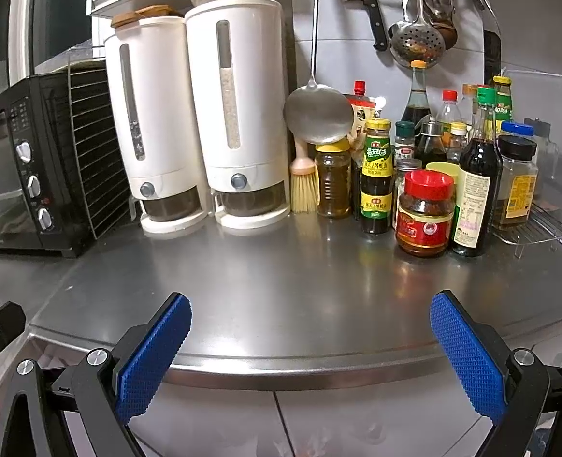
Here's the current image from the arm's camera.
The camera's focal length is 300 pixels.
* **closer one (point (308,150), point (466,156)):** Point (466,156).
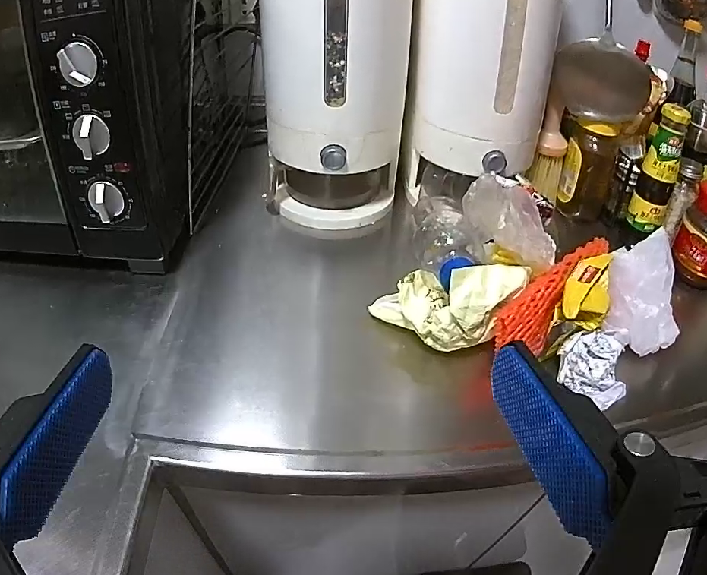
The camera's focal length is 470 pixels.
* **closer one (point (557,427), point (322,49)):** Point (557,427).
